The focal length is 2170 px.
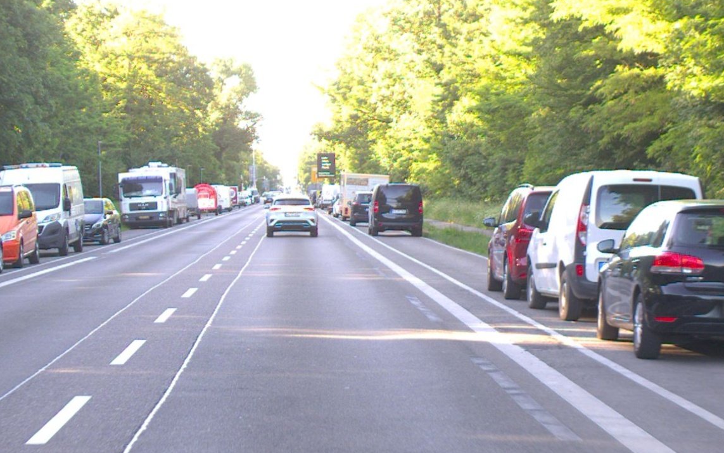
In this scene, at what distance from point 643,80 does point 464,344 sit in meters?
40.4

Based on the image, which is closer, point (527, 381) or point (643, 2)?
point (527, 381)

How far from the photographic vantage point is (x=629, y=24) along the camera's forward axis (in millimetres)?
62025

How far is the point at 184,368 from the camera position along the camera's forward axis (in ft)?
59.2

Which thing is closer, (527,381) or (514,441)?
(514,441)

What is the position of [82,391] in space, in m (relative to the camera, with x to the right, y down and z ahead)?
(-2.07, 1.21, 16.05)

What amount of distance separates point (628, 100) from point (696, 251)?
1688 inches

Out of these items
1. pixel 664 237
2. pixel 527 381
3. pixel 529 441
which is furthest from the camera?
pixel 664 237

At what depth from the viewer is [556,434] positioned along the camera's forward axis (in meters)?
13.3

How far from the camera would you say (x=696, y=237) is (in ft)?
63.9

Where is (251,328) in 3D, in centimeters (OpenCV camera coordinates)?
(-119, 108, 2320)

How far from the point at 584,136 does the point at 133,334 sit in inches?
1922

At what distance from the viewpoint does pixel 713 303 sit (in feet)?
63.7

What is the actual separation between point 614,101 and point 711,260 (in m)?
43.7

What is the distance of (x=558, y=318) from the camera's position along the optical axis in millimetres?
25474

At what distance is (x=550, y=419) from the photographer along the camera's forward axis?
46.8 feet

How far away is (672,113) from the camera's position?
195 feet

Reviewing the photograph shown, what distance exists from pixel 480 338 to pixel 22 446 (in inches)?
389

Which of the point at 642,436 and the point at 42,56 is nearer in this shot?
the point at 642,436

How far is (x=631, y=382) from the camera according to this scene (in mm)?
17008

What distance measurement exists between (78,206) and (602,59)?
59.7 ft

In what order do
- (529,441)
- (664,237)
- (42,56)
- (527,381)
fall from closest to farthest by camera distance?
(529,441) < (527,381) < (664,237) < (42,56)

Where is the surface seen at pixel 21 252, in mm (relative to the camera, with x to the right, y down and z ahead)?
(-7132, 540, 45357)
